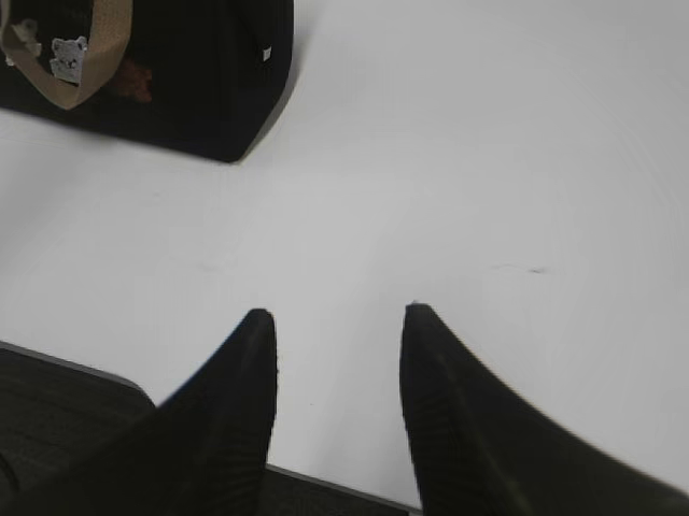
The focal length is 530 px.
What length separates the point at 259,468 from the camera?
10.0 cm

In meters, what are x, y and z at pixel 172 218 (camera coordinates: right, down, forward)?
(-0.132, -0.015, 0.402)

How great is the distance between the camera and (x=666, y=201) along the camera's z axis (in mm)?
425

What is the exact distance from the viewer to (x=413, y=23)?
1.770 ft

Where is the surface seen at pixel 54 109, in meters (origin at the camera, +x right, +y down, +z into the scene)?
(-0.243, -0.107, 0.442)

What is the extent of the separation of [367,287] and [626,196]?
227mm

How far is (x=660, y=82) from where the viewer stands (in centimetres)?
50.3

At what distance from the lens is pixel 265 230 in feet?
1.31

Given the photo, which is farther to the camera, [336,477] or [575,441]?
[336,477]

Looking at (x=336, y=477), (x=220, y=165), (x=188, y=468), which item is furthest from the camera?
(x=220, y=165)

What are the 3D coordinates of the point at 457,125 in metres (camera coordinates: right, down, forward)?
(0.097, -0.100, 0.464)

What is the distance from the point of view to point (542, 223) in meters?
0.41

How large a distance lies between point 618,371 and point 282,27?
1.130ft

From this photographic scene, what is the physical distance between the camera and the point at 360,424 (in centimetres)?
32.4

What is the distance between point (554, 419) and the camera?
32.9 cm

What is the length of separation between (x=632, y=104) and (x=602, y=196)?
0.12 m

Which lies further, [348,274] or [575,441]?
[348,274]

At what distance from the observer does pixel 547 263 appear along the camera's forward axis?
1.283ft

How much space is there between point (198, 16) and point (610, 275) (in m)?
0.34

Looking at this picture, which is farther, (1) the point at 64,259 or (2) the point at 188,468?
(1) the point at 64,259

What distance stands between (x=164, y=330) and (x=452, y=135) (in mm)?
281

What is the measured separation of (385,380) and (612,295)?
17.6cm

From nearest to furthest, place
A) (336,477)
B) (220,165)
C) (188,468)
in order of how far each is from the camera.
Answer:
(188,468)
(336,477)
(220,165)
